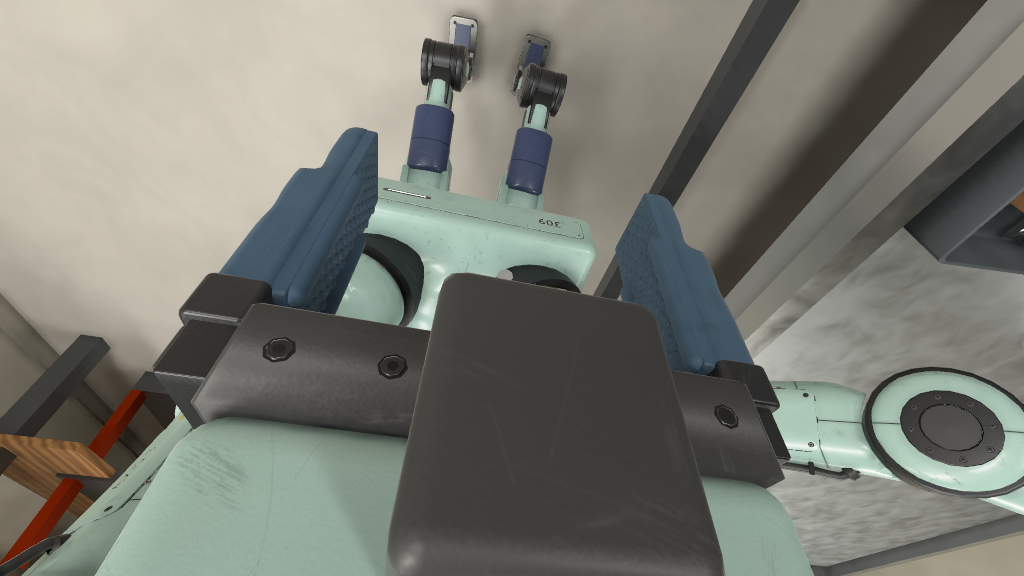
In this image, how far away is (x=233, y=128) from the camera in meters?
1.336

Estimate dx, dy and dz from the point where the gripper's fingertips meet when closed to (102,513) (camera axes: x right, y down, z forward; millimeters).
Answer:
(-238, 166, 88)

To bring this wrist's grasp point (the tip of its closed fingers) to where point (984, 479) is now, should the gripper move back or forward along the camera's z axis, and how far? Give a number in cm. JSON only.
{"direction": "forward", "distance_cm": 12.9}

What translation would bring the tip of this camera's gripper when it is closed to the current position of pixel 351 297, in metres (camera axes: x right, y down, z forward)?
(-0.194, 0.046, 0.350)

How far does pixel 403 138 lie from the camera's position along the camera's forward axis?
4.405 ft

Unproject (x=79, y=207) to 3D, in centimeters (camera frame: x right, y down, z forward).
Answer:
(-164.6, -30.6, 157.9)

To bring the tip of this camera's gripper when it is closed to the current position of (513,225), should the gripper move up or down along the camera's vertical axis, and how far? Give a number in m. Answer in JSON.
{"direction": "up", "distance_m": 0.054}

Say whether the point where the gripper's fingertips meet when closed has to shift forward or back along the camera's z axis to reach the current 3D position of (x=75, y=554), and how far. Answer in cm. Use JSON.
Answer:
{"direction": "forward", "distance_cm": 6.4}

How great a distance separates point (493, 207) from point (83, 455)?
2367mm

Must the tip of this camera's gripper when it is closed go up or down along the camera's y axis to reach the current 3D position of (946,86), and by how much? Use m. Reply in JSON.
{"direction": "up", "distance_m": 0.172}

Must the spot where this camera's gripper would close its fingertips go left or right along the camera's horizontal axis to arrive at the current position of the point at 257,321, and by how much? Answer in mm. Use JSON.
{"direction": "left", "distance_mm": 41}

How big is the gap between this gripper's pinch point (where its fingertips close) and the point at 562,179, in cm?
133.3

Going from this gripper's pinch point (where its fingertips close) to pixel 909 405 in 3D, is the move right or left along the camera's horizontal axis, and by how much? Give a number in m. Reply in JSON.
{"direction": "right", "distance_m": 0.303}

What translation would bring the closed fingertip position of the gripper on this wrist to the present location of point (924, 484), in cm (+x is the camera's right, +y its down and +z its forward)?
(30.4, 17.9, 15.0)

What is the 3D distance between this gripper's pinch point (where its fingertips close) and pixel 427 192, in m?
0.475

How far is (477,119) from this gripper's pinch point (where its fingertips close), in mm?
1242

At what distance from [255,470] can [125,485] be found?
1.041ft

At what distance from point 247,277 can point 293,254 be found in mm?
11

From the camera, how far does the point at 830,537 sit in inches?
56.83

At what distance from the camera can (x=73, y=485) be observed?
1.980m
